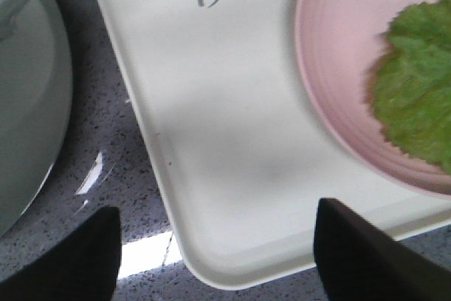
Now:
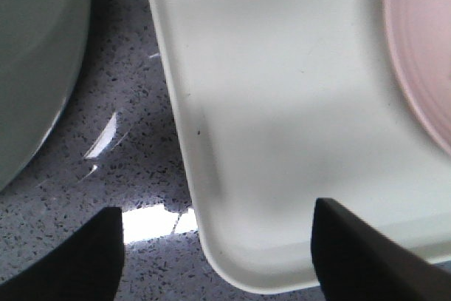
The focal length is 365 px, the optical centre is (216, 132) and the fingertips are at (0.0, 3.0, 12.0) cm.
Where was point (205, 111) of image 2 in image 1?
[173, 145]
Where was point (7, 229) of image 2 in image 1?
[16, 260]
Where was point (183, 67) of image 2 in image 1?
[151, 112]
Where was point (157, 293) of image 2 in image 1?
out of view
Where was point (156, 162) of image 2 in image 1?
[137, 191]
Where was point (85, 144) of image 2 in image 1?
[77, 182]
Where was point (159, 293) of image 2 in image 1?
[150, 300]
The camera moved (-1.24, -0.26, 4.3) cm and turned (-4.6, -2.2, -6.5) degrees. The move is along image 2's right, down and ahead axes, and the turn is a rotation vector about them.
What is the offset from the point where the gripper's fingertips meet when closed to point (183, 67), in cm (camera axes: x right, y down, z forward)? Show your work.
Match in image 1: (151, 112)
Lens distortion: small
Without the rotation = (151, 112) rotated by (4.6, 2.2, 6.5) degrees = (169, 76)
Parallax in x = 169 - 183 = -14 px
Pixels from centre = 169 - 216 = -47 px
Depth = (focal length * move right - pixels from centre * move ahead) / parallax = (365 * (-1.24) - (-47) * 4.3) / (-14) = (-452.6 - (-202.1)) / (-14) = -250.5 / (-14) = 17.9 cm
Right of the camera = (x - centre x) * depth / focal length = (183 - 216) * 17.9 / 365 = -1.6 cm
Down from the camera = (y - centre y) * depth / focal length = (67 - 132) * 17.9 / 365 = -3.2 cm
From the fingertips = (right, down, depth) - fingertips = (-1.6, -3.2, 17.9) - (0.0, 3.0, 12.0) = (-1.6, -6.2, 5.9) cm
If I closed now, would that point be between the fingertips? no
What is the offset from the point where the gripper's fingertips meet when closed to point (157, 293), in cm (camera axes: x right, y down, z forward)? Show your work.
Match in image 1: out of view, so can't triangulate
Estimated depth: about 18.9 cm
Right of the camera = (x - centre x) * depth / focal length = (157 - 216) * 18.9 / 365 = -3.1 cm
Down from the camera = (y - centre y) * depth / focal length = (293 - 132) * 18.9 / 365 = 8.3 cm
From the fingertips = (right, down, depth) - fingertips = (-3.1, 8.3, 18.9) - (0.0, 3.0, 12.0) = (-3.1, 5.3, 6.9) cm
If I closed now, would that point be between the fingertips? no
